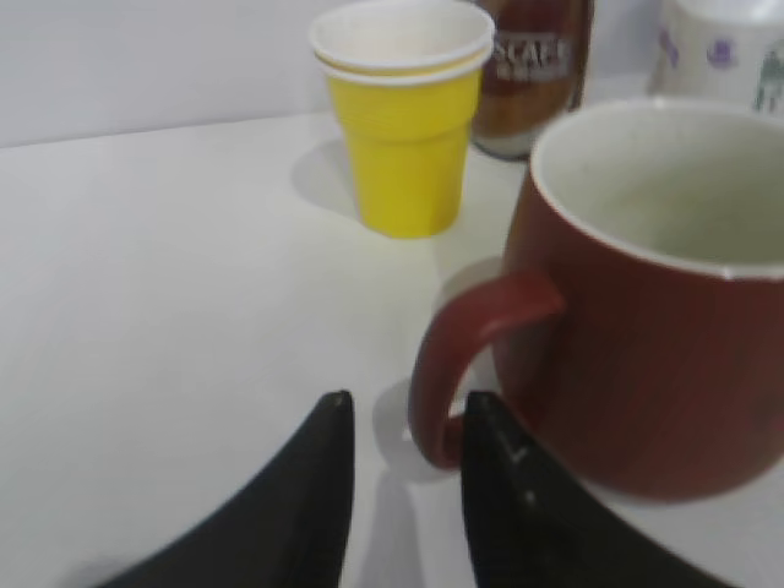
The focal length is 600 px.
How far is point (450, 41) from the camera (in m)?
0.258
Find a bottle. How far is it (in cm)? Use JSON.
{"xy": [534, 72], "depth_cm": 28.5}
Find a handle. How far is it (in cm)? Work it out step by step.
Pixel: (516, 300)
Opposite edges: (414, 439), (528, 272)
Span in the image = √((528 - 414)² + (439 - 272)²) = 202 px
True span ≈ 5.1 cm
Depth = focal length × true span / span in the image = 600 × 5.1 / 202 = 15.1 cm
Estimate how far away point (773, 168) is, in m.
0.161
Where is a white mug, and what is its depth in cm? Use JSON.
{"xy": [719, 45], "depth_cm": 20.5}
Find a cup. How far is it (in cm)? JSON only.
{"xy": [630, 317], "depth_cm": 13.0}
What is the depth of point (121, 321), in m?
0.239
